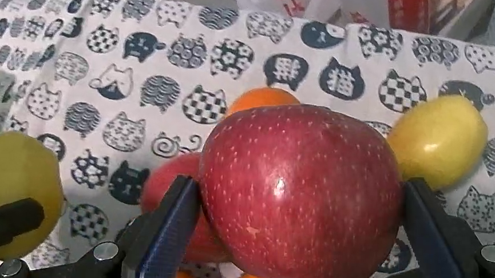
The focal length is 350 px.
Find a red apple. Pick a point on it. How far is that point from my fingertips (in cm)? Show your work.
Where the fingertips would meet: at (301, 190), depth ≈ 12.9 cm
Red apple: at (300, 198), depth ≈ 9.2 cm
Ahead = object depth − fingertip depth = 9.2 − 12.9 = -3.7 cm
Right of the fingertips ≈ -0.1 cm
Down from the fingertips ≈ -0.8 cm
Total distance = √(ahead² + right² + down²) = √((-3.7)² + (-0.1)² + (-0.8)²) = 3.8 cm
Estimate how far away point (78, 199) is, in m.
0.254
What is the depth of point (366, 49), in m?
0.297
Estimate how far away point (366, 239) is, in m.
0.094
